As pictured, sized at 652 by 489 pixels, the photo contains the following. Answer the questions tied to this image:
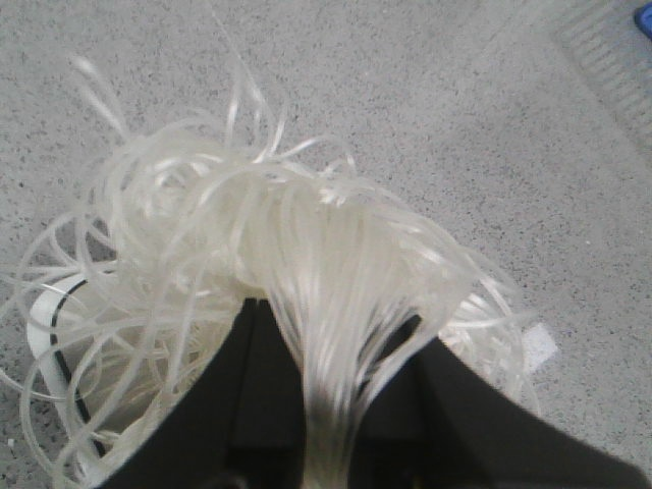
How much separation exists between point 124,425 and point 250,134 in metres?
0.17

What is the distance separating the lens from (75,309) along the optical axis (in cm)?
20.5

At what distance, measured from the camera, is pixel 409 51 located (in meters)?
0.40

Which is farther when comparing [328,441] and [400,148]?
[400,148]

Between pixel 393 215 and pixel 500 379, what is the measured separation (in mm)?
195

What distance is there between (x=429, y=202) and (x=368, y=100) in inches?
3.33

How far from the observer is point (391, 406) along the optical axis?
0.08 metres

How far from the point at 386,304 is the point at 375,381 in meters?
0.02

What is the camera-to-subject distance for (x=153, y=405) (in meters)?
0.17

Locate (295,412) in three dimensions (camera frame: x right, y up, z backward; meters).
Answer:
(-0.005, -0.030, -0.078)

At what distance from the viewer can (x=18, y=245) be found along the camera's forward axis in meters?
0.22

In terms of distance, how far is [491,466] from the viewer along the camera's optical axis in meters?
0.06

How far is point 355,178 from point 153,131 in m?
0.12

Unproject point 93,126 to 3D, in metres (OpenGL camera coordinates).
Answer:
(-0.120, 0.049, -0.258)

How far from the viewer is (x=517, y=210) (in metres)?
0.36

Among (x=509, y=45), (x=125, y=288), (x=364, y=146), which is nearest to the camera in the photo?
(x=125, y=288)

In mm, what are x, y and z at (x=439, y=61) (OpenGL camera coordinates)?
(91, 130, -406)

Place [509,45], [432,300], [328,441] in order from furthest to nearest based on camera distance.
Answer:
[509,45] → [432,300] → [328,441]

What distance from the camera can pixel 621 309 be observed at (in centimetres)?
36.1

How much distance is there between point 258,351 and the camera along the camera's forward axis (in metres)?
0.09

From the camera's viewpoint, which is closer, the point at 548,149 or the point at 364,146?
the point at 364,146

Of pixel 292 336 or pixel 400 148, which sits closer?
pixel 292 336

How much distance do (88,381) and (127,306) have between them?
0.118 feet
